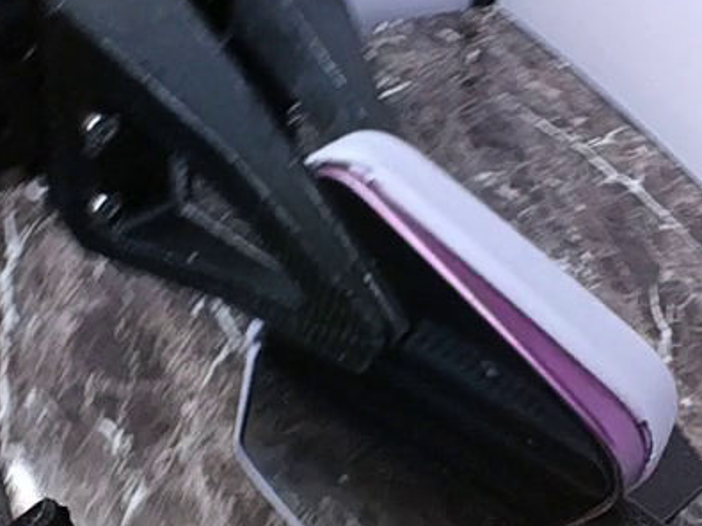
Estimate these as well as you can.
In this image, which is closer: point (313, 363) or point (582, 462)? Answer: point (582, 462)
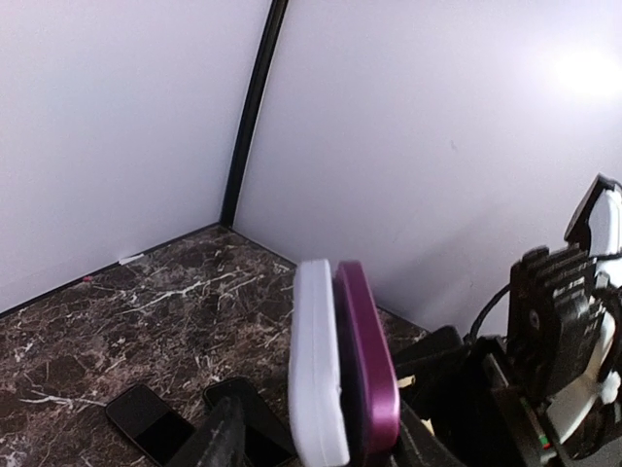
In this image, which is closer: point (369, 404) or point (132, 269)? Answer: point (369, 404)
